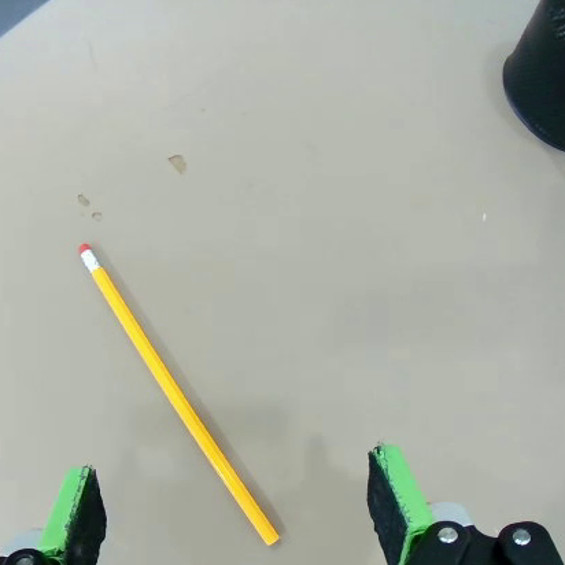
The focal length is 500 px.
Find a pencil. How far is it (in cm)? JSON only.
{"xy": [178, 395], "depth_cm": 24.6}
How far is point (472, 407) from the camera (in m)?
0.227
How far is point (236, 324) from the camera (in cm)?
25.0
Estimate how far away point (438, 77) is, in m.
0.246
